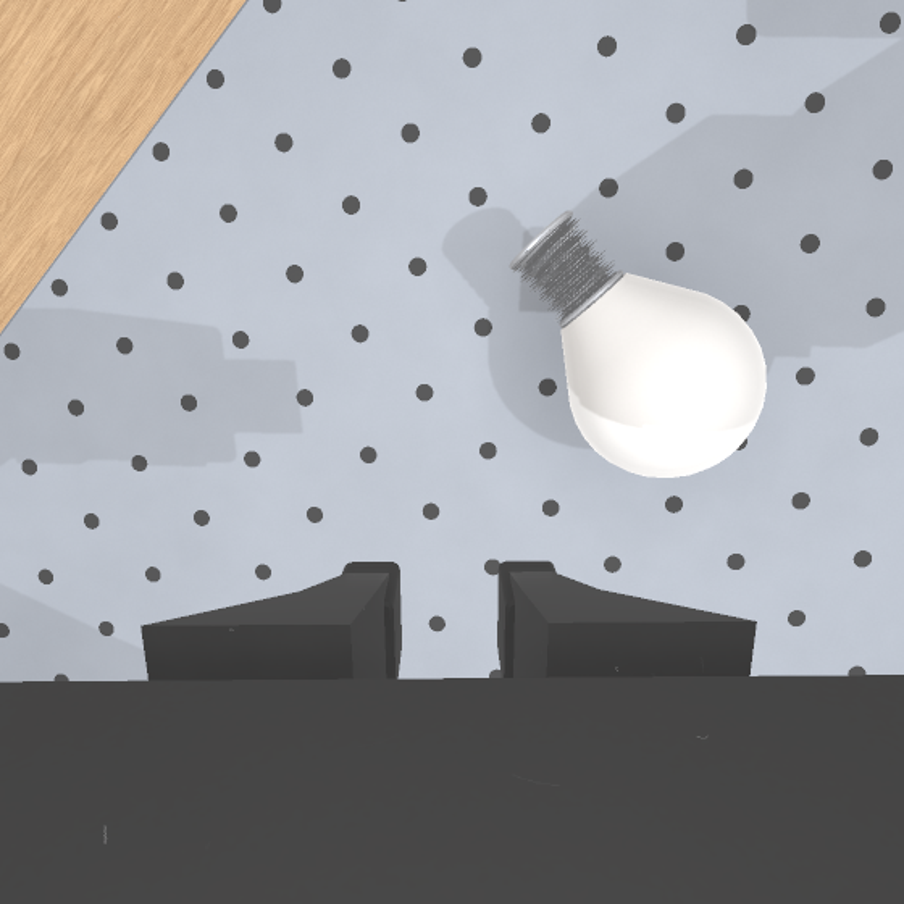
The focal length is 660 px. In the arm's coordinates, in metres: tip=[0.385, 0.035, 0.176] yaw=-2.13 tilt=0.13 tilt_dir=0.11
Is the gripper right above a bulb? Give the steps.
Bulb: pixel (646, 360)
Spot straight below the gripper: (477, 463)
Gap right in the image ≈ 0.048 m
Gap up in the image ≈ 0.040 m
Image right, in the arm's axes = (cos(yaw), sin(yaw)) = (cos(-2.13), sin(-2.13)) = (-0.531, -0.848)
Image up, in the arm's axes = (-sin(yaw), cos(yaw)) = (0.848, -0.531)
Move = gap right · image right + gap up · image up = 0.048 · (-0.531, -0.848) + 0.040 · (0.848, -0.531) = (0.008, -0.062) m
Goal = tip + move = (0.385, 0.035) + (0.008, -0.062) = (0.393, -0.027) m
Length of the move = √(0.008² + (-0.062)²) = 0.063 m
Lined up (within 0.02 m)? 0.063 ≥ 0.02, so no
